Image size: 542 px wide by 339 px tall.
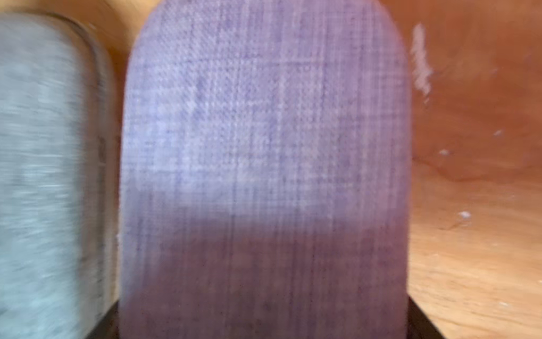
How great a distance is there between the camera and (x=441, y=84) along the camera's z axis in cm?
16.0

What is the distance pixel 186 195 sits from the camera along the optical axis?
2.71 inches

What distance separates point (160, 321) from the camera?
7.1 cm

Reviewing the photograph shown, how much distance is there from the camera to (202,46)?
68 mm

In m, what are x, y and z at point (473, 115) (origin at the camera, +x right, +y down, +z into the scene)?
(0.092, -0.024, 0.163)

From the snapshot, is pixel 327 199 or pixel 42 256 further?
pixel 42 256

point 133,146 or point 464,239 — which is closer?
point 133,146

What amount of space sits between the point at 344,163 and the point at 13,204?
0.406 feet

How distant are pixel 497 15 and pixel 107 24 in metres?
0.177

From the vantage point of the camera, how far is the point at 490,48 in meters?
0.158

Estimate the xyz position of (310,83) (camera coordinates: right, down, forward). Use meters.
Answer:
(0.007, -0.015, 0.066)

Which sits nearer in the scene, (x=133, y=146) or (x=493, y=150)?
(x=133, y=146)

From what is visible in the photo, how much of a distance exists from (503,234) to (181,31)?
17.0 centimetres

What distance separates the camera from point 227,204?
68 mm

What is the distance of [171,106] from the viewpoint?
0.069 meters

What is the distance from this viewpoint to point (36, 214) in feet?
0.434

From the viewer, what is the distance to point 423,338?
0.267ft

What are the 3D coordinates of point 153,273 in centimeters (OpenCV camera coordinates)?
(-2.2, 1.7, 7.0)

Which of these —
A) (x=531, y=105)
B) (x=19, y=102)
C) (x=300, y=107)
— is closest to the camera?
(x=300, y=107)

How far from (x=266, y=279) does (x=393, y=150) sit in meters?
0.032

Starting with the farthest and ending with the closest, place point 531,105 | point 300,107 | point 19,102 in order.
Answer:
point 531,105 → point 19,102 → point 300,107

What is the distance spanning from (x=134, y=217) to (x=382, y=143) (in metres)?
0.050

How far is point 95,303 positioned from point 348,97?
0.434 feet
